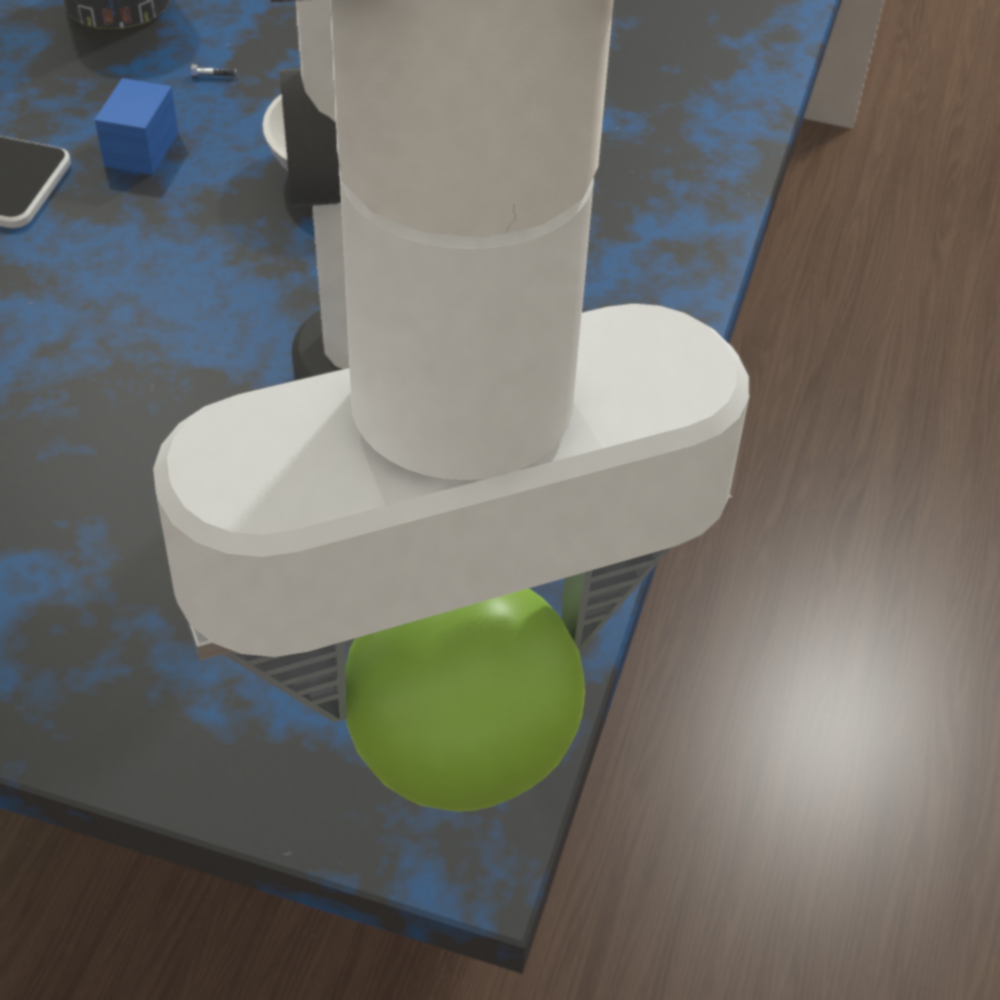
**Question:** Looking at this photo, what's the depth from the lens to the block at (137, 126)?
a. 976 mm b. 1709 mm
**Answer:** a. 976 mm

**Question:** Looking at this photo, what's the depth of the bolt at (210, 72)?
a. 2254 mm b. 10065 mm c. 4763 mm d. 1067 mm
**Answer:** d. 1067 mm

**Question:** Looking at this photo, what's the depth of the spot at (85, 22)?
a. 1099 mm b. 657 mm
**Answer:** a. 1099 mm

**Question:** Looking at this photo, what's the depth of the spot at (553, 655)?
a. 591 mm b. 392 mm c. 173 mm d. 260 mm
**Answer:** b. 392 mm

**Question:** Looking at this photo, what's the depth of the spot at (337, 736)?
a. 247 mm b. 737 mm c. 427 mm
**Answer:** b. 737 mm

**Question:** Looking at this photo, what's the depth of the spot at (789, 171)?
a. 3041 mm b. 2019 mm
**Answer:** b. 2019 mm

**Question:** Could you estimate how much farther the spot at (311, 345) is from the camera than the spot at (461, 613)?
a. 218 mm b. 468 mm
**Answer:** b. 468 mm

